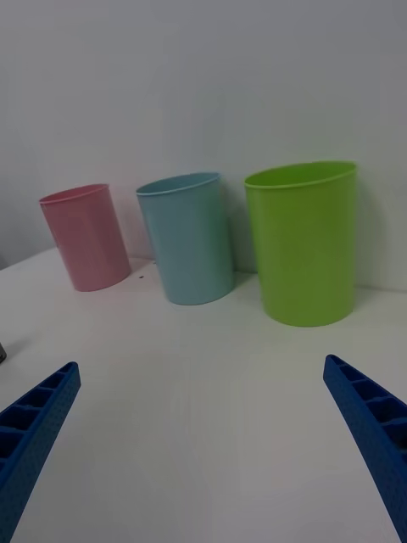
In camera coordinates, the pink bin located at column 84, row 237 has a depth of 70.2cm.
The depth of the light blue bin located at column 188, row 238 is 56.1cm.
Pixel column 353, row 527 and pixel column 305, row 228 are 30.8cm apart.
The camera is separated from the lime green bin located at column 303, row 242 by 43.3cm.
